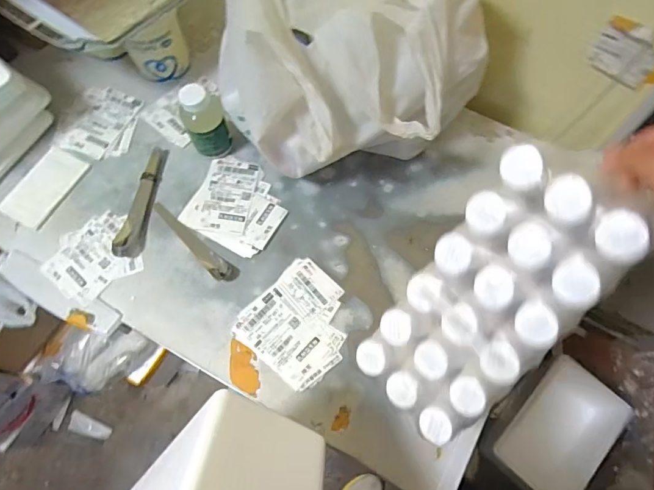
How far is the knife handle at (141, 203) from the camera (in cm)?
70.2
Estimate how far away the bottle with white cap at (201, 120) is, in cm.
68.6
